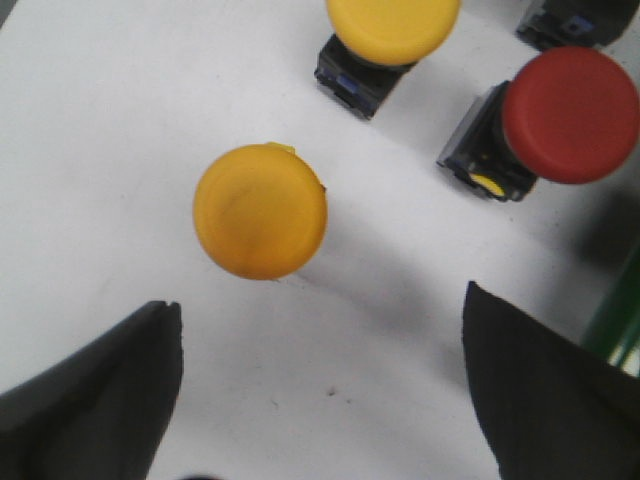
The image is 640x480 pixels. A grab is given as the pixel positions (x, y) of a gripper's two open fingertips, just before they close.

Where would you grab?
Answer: [[250, 304], [286, 127]]

